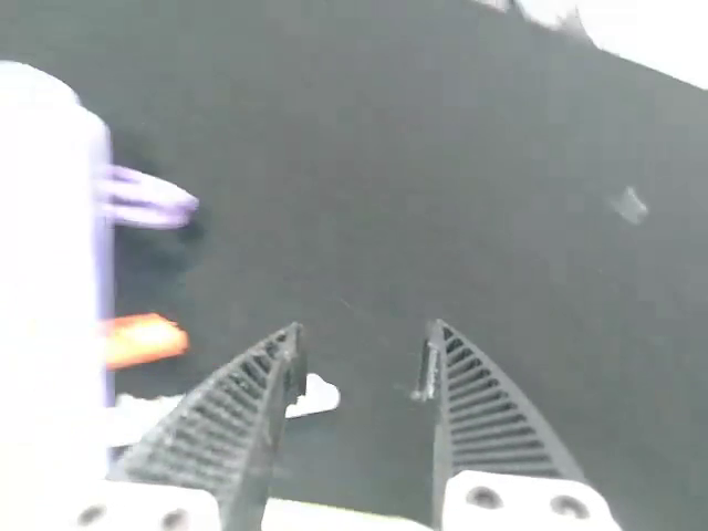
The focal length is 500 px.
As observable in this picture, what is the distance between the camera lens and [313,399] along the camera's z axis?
0.715 ft

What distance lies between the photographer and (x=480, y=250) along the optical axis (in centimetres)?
27.1

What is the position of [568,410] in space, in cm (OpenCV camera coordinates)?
(10.7, 7.3, 24.4)

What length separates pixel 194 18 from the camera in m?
0.302

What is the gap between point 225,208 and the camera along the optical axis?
250mm

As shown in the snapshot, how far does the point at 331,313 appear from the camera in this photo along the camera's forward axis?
0.237 metres

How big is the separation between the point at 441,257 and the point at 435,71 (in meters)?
0.137

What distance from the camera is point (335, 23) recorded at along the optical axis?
0.326 metres

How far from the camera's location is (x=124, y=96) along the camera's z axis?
0.265 meters

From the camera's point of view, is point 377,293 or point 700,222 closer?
point 377,293

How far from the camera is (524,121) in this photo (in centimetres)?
32.4

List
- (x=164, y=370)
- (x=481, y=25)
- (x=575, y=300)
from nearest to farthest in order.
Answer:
1. (x=164, y=370)
2. (x=575, y=300)
3. (x=481, y=25)

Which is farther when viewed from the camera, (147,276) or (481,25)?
(481,25)

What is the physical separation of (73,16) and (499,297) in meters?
0.282

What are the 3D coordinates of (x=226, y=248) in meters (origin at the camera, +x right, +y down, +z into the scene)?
(-0.058, -0.006, 0.240)

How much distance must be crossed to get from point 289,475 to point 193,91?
203mm

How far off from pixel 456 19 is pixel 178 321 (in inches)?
11.09

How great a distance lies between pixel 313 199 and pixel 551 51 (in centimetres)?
22.7

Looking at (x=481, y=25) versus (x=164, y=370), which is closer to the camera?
(x=164, y=370)

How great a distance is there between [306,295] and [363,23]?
0.199m

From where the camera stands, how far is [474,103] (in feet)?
1.054

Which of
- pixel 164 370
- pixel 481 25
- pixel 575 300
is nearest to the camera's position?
pixel 164 370

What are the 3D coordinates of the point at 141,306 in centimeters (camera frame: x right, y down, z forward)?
(-9.1, 2.1, 22.1)
